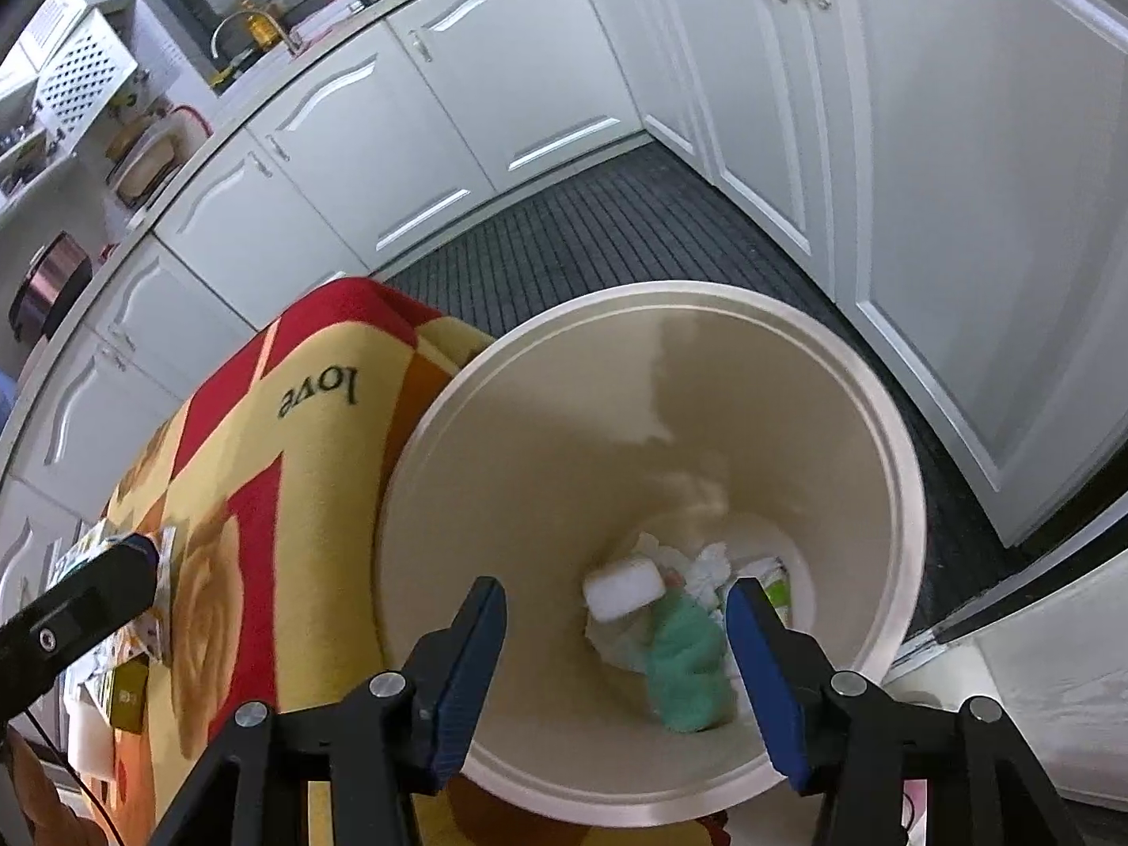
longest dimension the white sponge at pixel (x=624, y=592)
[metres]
0.063 meters.

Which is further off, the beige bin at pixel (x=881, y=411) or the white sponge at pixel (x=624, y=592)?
The white sponge.

